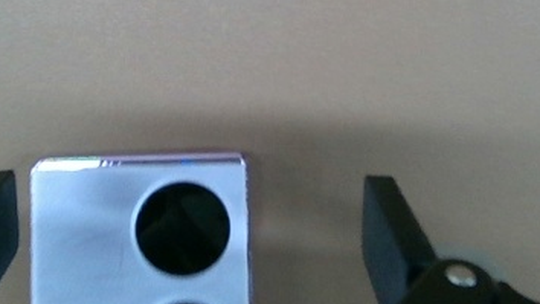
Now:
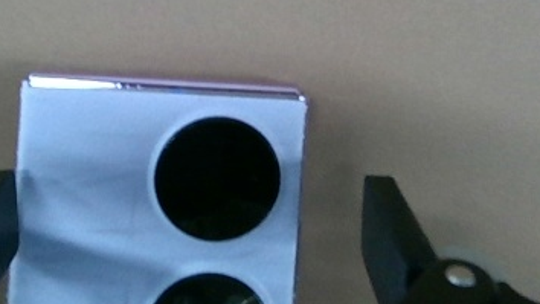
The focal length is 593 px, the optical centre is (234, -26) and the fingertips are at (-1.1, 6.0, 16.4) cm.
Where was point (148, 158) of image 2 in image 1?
[130, 216]
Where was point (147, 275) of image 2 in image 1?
out of view
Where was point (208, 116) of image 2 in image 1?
[172, 182]
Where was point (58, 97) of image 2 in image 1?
[59, 176]
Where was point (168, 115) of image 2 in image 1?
[142, 183]
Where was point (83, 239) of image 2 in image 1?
[84, 283]
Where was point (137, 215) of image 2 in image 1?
[124, 262]
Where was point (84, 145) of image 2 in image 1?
[81, 211]
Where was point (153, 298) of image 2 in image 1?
out of view
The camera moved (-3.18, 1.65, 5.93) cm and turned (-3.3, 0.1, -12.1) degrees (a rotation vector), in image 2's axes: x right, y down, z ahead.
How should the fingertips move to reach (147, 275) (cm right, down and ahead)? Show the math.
Same point in image 1: out of view, so can't triangulate
Estimated depth ~ 15.2 cm
Right of the camera = (x - centre x) * depth / focal length = (147 - 234) * 15.2 / 593 = -2.2 cm
Down from the camera = (y - centre y) * depth / focal length = (275 - (-26)) * 15.2 / 593 = 7.7 cm
Offset = (right, down, depth) - fingertips = (-2.2, 7.7, 15.2) - (-1.1, 6.0, 16.4) = (-1.1, 1.7, -1.2) cm
Would closing now pinch that exact spot? maybe
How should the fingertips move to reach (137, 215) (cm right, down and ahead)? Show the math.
Same point in image 1: (124, 262)
Lens distortion: small
With the camera's turn undone = (124, 262) rotated by (3.3, -0.1, 12.1) degrees = (73, 193)
Parallax in x = 73 - 137 = -64 px
Pixels from centre = 73 - 234 = -161 px
Depth = (focal length * move right - pixels from centre * move ahead) / parallax = (593 * (-3.18) - (-161) * 5.93) / (-64) = (-1885.74 - (-954.73)) / (-64) = -931.01 / (-64) = 14.5 cm
Right of the camera = (x - centre x) * depth / focal length = (137 - 234) * 14.5 / 593 = -2.4 cm
Down from the camera = (y - centre y) * depth / focal length = (215 - (-26)) * 14.5 / 593 = 5.9 cm
Offset = (right, down, depth) - fingertips = (-2.4, 5.9, 14.5) - (-1.1, 6.0, 16.4) = (-1.3, -0.1, -1.9) cm
Would closing now pinch that exact spot? yes
